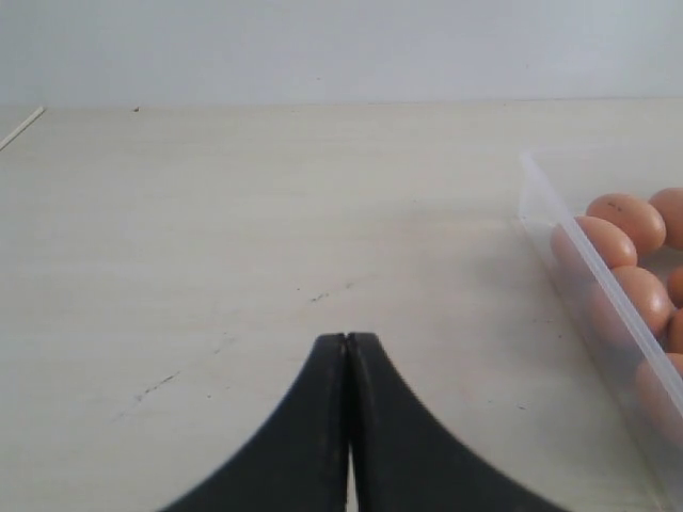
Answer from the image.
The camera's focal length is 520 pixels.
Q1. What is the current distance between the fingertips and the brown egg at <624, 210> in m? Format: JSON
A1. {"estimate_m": 0.33}

